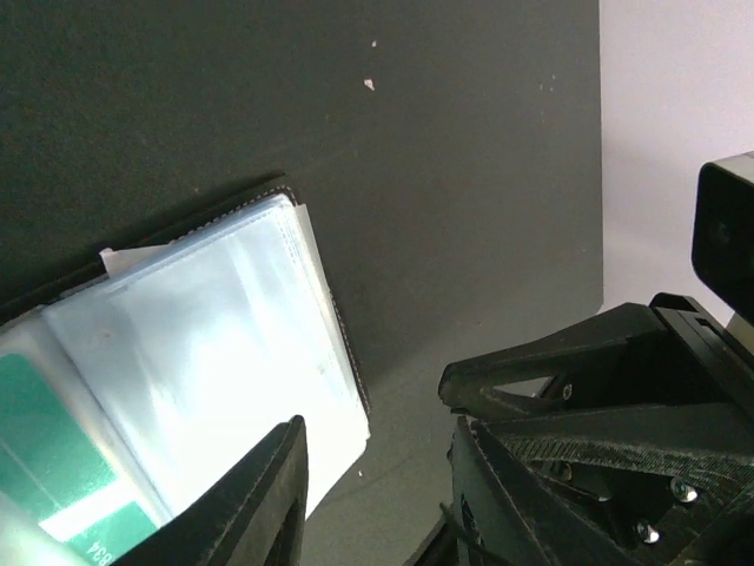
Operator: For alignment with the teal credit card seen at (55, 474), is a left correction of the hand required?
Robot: yes
